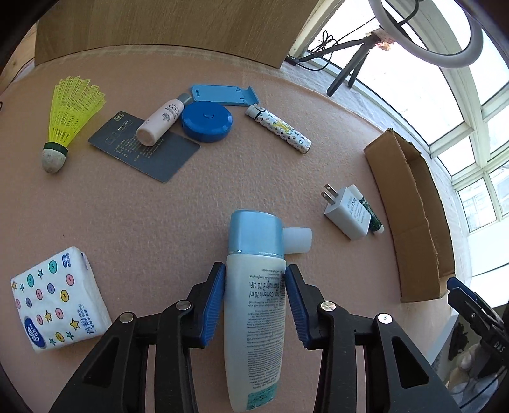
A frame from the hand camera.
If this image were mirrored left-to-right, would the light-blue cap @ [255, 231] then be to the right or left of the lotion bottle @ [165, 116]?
left
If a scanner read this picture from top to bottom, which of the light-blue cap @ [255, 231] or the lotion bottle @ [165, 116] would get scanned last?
the light-blue cap
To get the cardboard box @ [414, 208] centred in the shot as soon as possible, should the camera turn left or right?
right
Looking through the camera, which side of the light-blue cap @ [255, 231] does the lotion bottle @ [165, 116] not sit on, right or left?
right
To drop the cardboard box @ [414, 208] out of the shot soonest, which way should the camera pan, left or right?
left
